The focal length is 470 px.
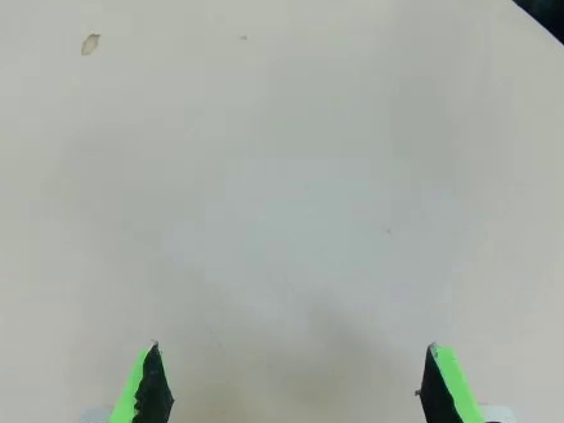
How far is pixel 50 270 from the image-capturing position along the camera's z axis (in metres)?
0.236

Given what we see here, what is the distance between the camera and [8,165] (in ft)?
0.798

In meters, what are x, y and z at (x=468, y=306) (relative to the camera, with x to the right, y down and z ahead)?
(0.112, 0.057, 0.262)

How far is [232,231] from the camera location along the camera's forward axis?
0.253m

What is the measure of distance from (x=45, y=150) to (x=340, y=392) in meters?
0.218

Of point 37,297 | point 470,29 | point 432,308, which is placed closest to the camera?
point 37,297

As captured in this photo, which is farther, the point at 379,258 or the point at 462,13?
the point at 462,13

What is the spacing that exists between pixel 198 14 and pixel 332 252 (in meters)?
0.169

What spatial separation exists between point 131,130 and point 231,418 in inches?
6.66

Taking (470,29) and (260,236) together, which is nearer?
(260,236)

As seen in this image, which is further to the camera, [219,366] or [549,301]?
[549,301]

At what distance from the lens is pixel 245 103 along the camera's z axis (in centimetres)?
26.8

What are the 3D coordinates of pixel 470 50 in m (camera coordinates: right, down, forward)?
(0.132, -0.113, 0.297)

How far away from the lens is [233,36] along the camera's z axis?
276 mm

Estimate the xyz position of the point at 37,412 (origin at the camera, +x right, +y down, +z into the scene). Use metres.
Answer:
(-0.137, 0.111, 0.220)

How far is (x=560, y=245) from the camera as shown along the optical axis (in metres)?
0.278

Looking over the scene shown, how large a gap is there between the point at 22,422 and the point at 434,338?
24.3 centimetres

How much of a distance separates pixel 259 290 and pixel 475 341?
0.440 ft

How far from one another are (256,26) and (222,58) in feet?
0.106

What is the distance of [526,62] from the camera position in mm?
303

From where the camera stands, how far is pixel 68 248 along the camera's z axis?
240 millimetres

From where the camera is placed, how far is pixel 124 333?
9.26 inches

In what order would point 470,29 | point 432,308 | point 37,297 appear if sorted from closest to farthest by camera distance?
point 37,297
point 432,308
point 470,29
